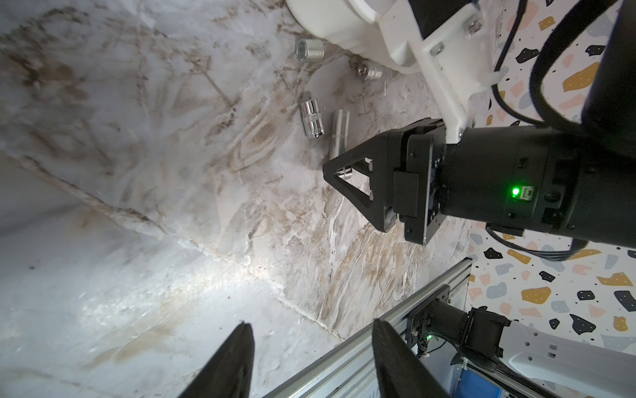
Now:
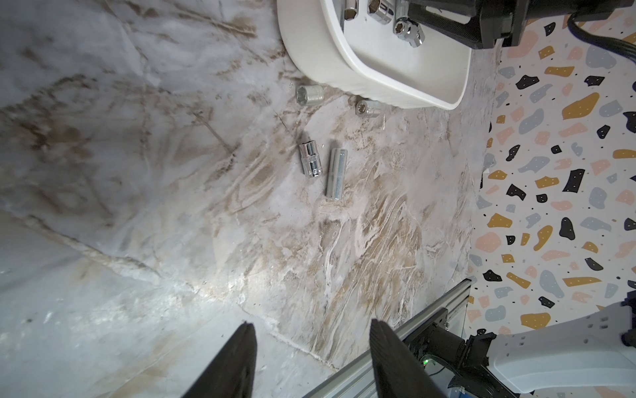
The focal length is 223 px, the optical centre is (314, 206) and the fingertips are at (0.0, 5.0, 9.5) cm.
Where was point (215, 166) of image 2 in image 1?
[216, 120]
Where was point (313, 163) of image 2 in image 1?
[315, 122]
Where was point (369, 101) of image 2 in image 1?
[370, 63]
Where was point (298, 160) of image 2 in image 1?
[300, 120]
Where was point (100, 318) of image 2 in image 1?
[104, 270]
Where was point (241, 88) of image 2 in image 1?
[239, 38]
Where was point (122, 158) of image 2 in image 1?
[118, 103]
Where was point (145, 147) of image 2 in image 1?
[142, 93]
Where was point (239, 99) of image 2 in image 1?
[238, 49]
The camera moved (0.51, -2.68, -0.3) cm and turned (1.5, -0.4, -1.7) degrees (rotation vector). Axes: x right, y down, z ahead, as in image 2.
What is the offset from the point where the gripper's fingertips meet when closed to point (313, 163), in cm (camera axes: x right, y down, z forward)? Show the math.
Match in image 1: (315, 122)
Lens distortion: small, but non-square pixels can throw off triangulation
Estimated depth ~ 19.9 cm
Right of the camera ~ -0.1 cm
Down from the camera ~ -3.6 cm
From the fingertips = (right, down, depth) - fingertips = (-0.1, -3.6, 19.9) - (0.0, 5.0, 9.5) = (-0.1, -8.6, 10.4) cm
Between the fingers? no
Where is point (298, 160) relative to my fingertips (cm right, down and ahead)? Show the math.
Match in image 1: (300, 120)
Lens distortion: small, but non-square pixels can throw off triangulation
Estimated depth ~ 20.5 cm
Right of the camera ~ -1.4 cm
Down from the camera ~ -4.0 cm
From the fingertips = (right, down, depth) - fingertips = (-1.4, -4.0, 20.5) - (0.0, 5.0, 9.5) = (-1.4, -9.0, 11.0) cm
Between the fingers? no
